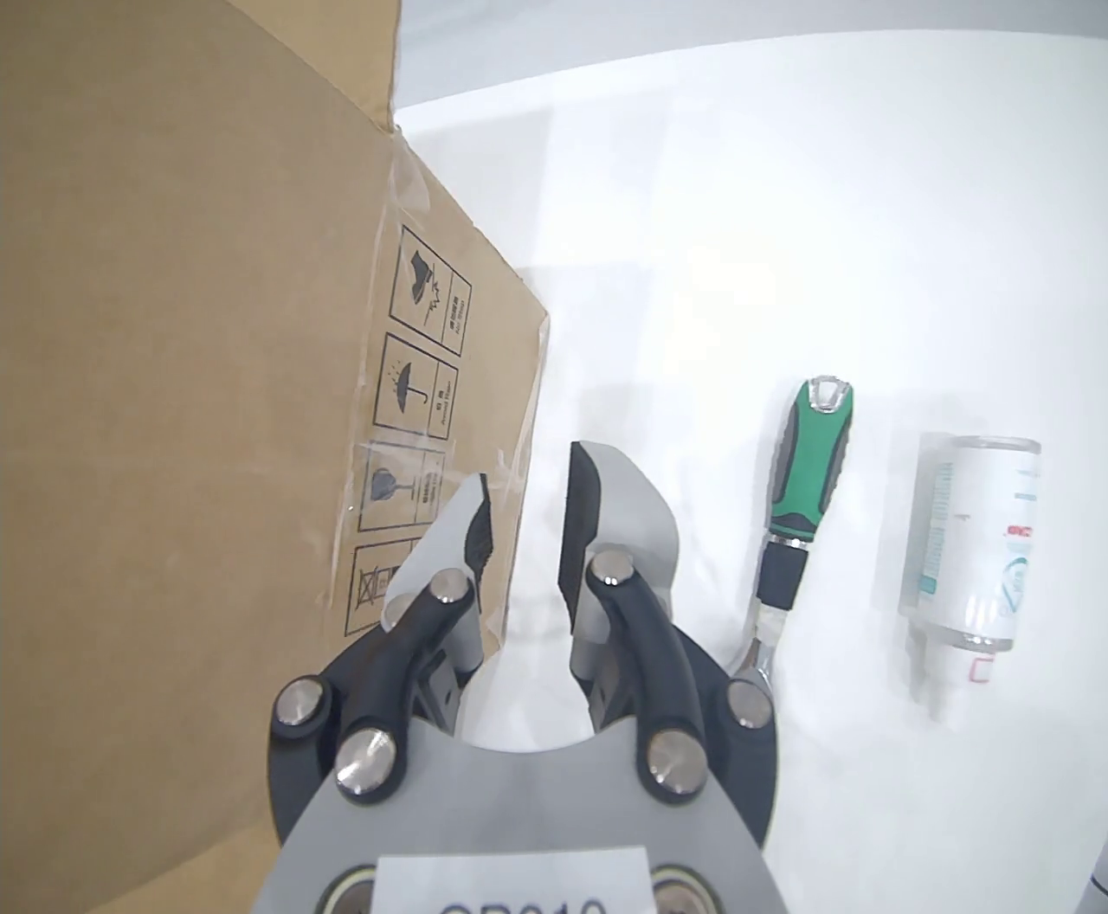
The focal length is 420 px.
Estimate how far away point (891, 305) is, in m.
0.22
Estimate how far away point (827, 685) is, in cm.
22.3
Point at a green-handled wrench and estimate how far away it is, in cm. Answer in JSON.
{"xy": [814, 446], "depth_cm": 21.0}
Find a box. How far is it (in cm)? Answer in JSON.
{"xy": [263, 344], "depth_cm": 11.0}
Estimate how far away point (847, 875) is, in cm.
21.2
